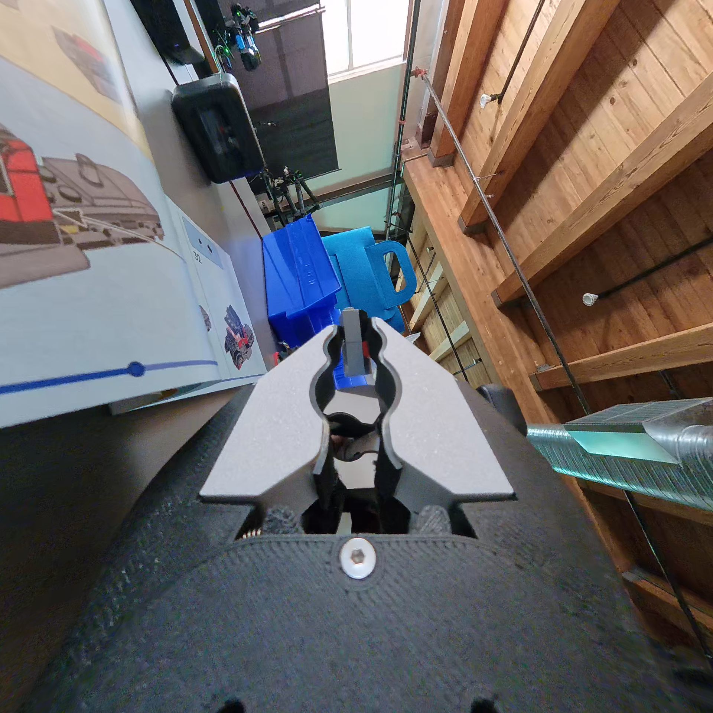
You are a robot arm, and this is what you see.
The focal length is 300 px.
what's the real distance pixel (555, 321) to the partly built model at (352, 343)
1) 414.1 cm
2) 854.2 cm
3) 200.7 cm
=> 1
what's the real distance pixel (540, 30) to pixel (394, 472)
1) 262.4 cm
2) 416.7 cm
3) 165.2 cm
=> 2
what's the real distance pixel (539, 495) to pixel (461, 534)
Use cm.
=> 1.9 cm
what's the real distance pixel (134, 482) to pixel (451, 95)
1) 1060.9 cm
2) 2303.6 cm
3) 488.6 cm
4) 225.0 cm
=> 3
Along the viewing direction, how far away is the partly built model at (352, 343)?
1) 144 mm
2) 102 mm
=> 1
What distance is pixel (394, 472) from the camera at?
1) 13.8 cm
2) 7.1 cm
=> 2
